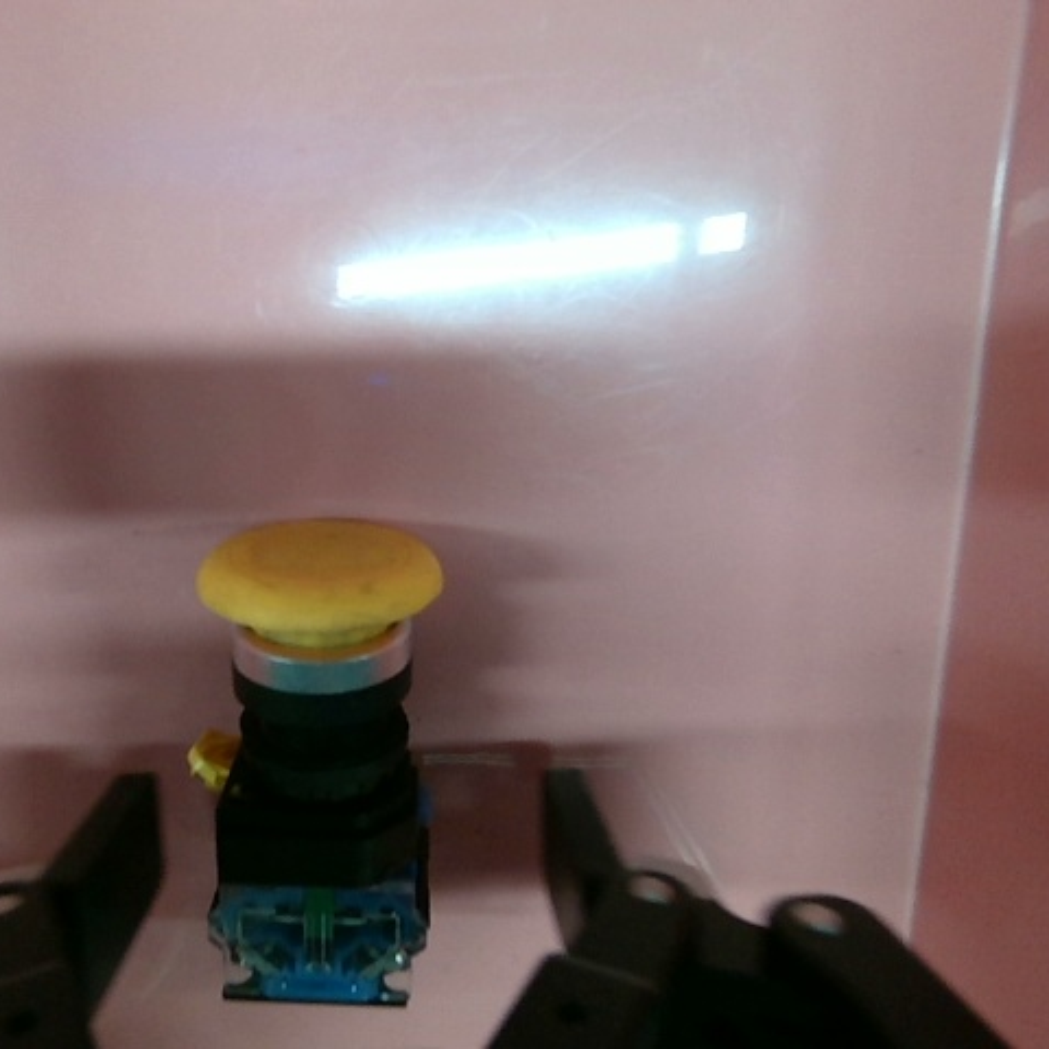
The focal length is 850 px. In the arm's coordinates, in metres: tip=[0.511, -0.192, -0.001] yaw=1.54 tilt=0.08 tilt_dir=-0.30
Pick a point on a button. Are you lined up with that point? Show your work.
Button: at (322, 741)
Spot straight below the gripper: (353, 835)
Gap right in the image ≈ -0.003 m
Gap up in the image ≈ 0.028 m
Image right, in the arm's axes = (cos(yaw), sin(yaw)) = (cos(1.54), sin(1.54)) = (0.031, 1.000)
Image up, in the arm's axes = (-sin(yaw), cos(yaw)) = (-1.000, 0.031)
Move = gap right · image right + gap up · image up = -0.003 · (0.031, 1.000) + 0.028 · (-1.000, 0.031) = (-0.028, -0.002) m
Target = tip + move = (0.511, -0.192) + (-0.028, -0.002) = (0.483, -0.194) m
Distance to move = √((-0.028)² + (-0.002)²) = 0.028 m
Lined up (within 0.02 m)? 0.028 ≥ 0.02, so no
